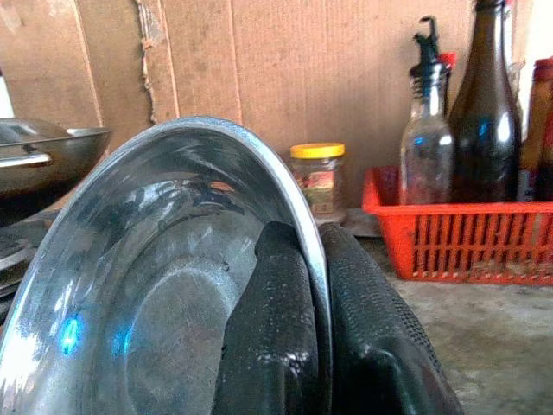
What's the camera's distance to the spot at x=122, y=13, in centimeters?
Approx. 56.5 cm
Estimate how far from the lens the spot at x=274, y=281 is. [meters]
Approx. 0.066 m
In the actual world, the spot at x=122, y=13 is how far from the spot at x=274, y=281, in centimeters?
Approx. 64.3 cm
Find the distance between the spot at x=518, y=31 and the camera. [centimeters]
Approx. 41.8 cm
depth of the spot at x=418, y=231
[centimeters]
Approx. 31.3 cm
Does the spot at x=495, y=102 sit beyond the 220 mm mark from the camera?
Yes
